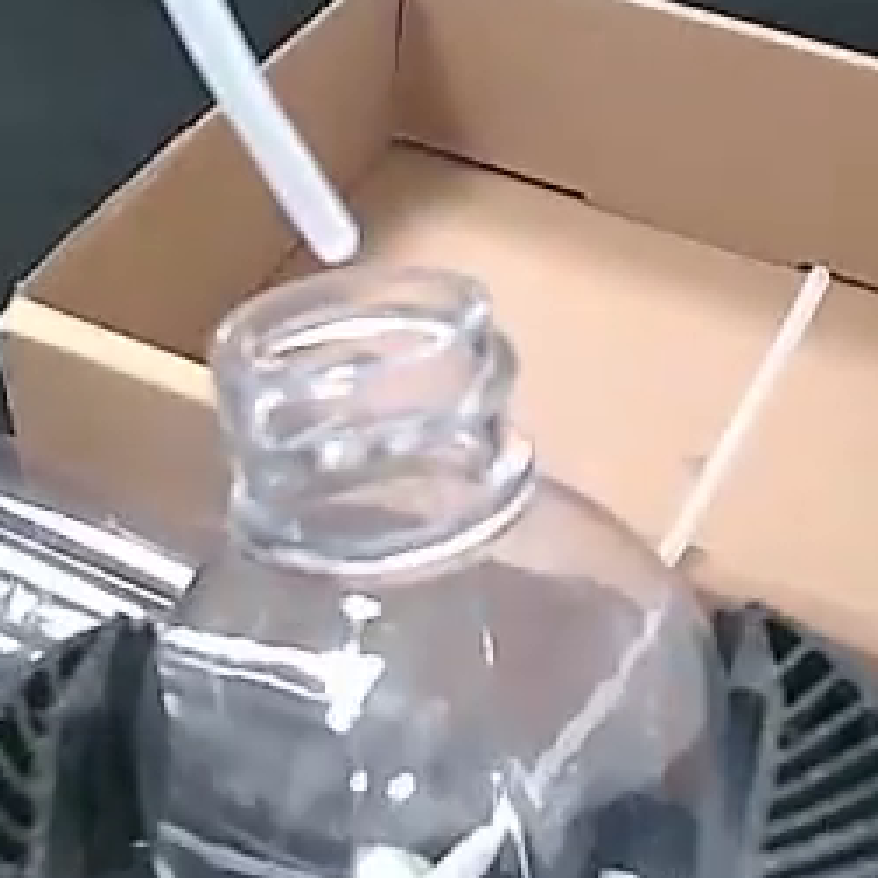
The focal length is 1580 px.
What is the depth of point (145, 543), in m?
0.245
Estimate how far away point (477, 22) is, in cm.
35.8
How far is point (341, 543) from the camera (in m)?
0.120
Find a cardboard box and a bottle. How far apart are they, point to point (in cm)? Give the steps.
Cardboard box: at (634, 159), depth: about 36.0 cm
Bottle: at (445, 837), depth: about 11.6 cm
Difference across the image: about 10.8 cm
Depth difference = 36.0 - 11.6 = 24.4 cm
Total distance = sqrt(difference across the image^2 + depth difference^2) = sqrt(10.8^2 + 24.4^2) = 26.7 cm
